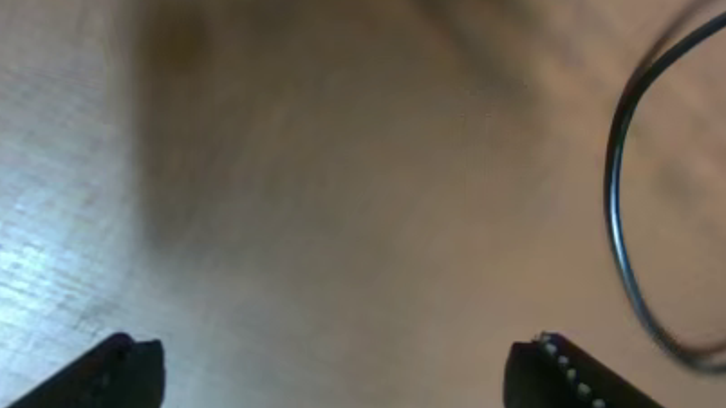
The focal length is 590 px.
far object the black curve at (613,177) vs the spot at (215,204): The black curve at (613,177).
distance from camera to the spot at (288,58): 15.7 centimeters.
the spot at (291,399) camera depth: 18.0 centimeters.
